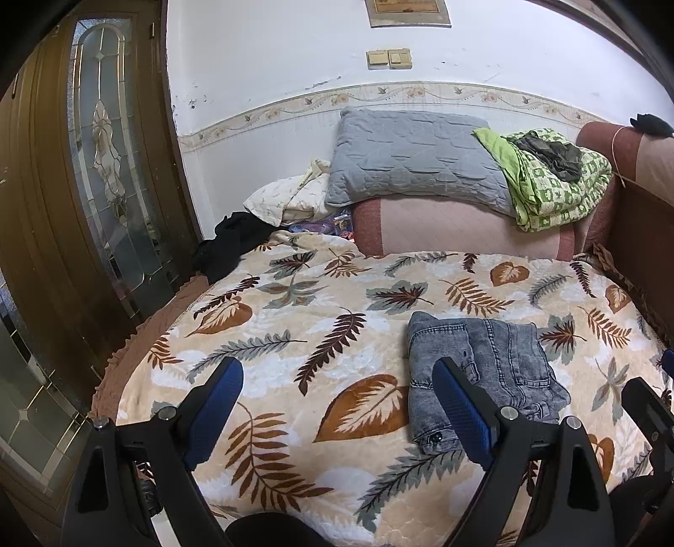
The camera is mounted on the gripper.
How far back from the lens is pixel x=419, y=139?
(a) 132.4 cm
(b) 69.4 cm
(c) 36.4 cm
(d) 252.3 cm
-> (b) 69.4 cm
What's the spatial distance between pixel x=308, y=344 and pixel x=226, y=176?
(a) 105.2 cm
(b) 218.3 cm
-> (a) 105.2 cm
What's the 3D distance pixel x=482, y=412 to pixel x=419, y=139?
(a) 57.4 cm
(b) 84.1 cm
-> (b) 84.1 cm
Please give distance of pixel x=314, y=316 from pixel x=454, y=147.
(a) 65.3 cm
(b) 33.2 cm
-> (a) 65.3 cm
